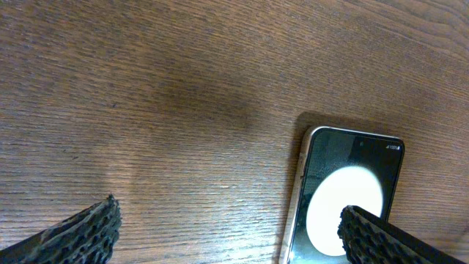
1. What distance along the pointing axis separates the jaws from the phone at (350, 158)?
The approach-axis offset between the TCP and the phone at (350, 158) is 4.5 centimeters.
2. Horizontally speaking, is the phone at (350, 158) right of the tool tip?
Yes.
